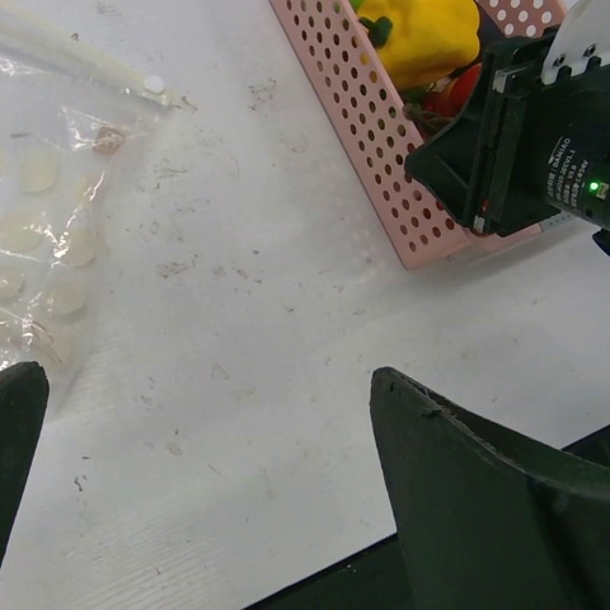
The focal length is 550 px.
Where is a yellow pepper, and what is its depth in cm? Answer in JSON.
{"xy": [421, 31], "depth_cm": 36.7}
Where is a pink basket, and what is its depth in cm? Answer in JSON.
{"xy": [376, 130], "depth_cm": 40.4}
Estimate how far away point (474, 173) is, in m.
0.29
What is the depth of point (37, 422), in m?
0.14
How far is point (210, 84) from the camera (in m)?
0.43
